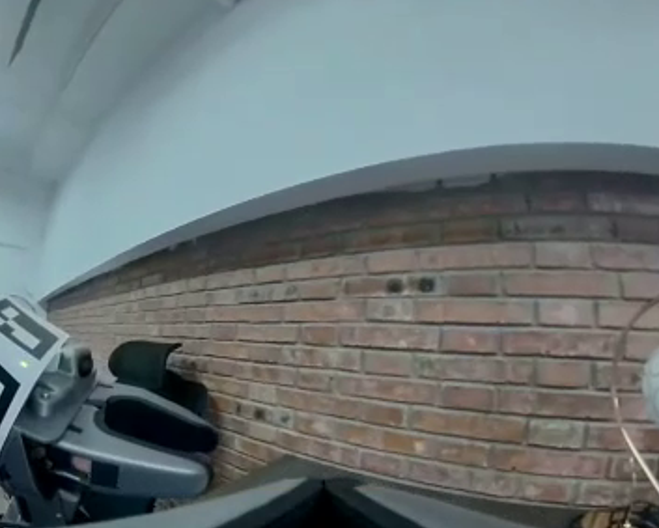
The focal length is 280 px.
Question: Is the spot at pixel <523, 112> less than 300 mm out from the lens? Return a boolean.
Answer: False

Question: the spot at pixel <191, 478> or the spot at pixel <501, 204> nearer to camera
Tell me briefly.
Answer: The spot at pixel <191, 478> is nearer the lens.

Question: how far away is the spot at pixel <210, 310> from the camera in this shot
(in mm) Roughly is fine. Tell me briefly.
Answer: 952 mm.

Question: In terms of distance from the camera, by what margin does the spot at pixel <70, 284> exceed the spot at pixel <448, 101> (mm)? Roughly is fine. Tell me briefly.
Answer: The spot at pixel <70, 284> sits 1195 mm further back.

